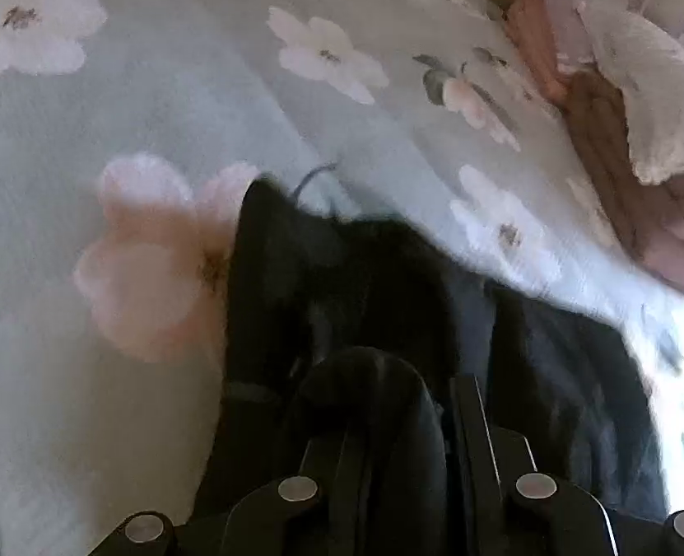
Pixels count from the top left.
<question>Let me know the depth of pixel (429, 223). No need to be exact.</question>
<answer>21 in.</answer>
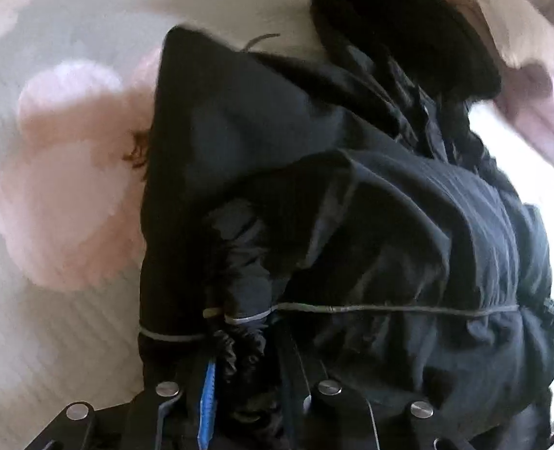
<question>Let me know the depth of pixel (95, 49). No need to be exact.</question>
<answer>7 in.</answer>
